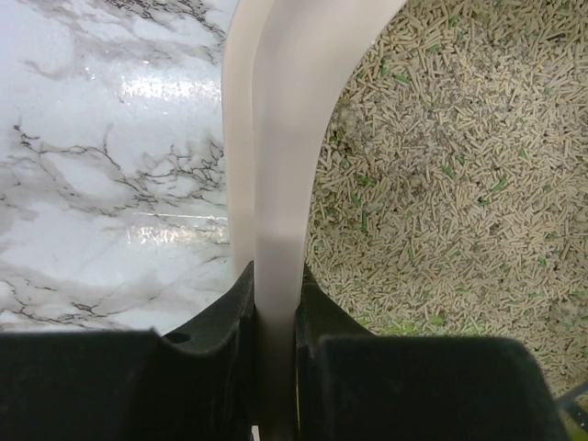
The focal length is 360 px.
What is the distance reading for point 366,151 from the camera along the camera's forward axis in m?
0.213

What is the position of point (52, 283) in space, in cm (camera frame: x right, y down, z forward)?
(-16.6, 4.0, 24.3)

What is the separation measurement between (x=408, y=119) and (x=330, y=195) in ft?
0.207

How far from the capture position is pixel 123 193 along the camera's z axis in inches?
9.04

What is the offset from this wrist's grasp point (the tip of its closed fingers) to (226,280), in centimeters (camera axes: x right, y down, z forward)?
(-4.2, 2.0, 9.8)

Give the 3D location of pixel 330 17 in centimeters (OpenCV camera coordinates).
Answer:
(0.7, -4.6, 7.9)

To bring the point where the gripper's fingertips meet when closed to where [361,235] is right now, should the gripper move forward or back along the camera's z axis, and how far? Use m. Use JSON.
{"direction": "forward", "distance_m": 0.086}

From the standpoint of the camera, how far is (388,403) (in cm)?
3.0

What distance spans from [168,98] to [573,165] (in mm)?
252

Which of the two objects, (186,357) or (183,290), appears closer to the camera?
(186,357)

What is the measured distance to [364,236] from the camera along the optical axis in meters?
0.235

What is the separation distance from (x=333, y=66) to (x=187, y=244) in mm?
184

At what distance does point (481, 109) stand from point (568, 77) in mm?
51

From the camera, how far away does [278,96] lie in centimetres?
8.8

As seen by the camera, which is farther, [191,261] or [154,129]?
[191,261]

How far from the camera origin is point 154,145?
0.731 feet

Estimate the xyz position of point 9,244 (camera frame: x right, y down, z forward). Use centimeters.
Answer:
(-19.0, 1.3, 23.5)

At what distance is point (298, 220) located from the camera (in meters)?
0.095

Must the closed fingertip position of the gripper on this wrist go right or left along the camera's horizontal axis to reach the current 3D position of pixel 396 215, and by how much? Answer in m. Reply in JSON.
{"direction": "right", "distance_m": 0.070}

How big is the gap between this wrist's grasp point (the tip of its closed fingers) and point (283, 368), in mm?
49

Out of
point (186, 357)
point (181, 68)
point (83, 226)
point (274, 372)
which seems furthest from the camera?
point (83, 226)

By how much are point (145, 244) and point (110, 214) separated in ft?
0.096

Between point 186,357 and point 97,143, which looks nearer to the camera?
point 186,357

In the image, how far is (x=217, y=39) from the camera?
0.686 ft

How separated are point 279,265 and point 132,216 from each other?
0.558 feet

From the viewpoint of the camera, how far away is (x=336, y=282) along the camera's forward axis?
24.8 centimetres

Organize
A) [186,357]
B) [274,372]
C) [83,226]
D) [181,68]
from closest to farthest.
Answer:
1. [186,357]
2. [274,372]
3. [181,68]
4. [83,226]
